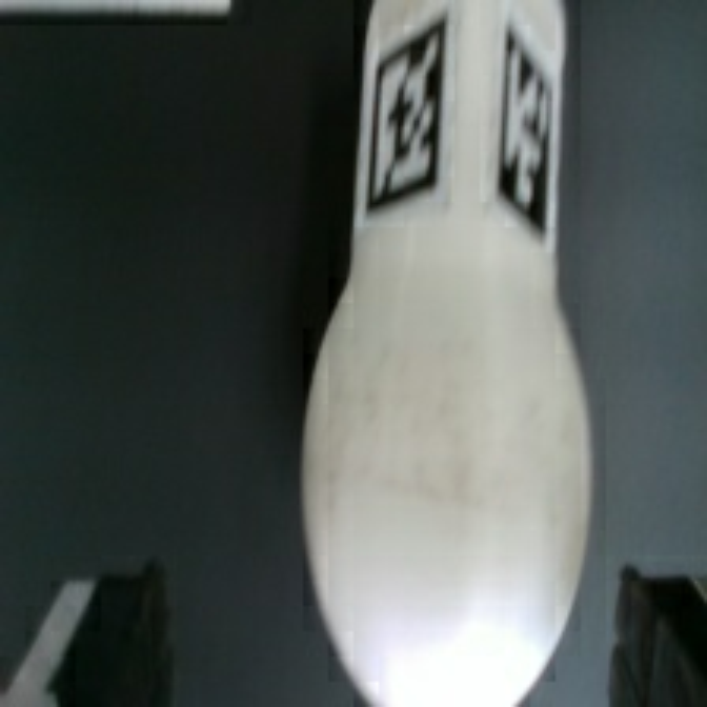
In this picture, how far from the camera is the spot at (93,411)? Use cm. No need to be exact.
14 cm
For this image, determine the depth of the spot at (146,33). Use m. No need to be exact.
0.14 m
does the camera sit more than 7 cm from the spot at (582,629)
Yes
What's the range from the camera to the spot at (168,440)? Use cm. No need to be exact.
14 cm
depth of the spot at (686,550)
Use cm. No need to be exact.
14 cm
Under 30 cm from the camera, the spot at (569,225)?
Yes
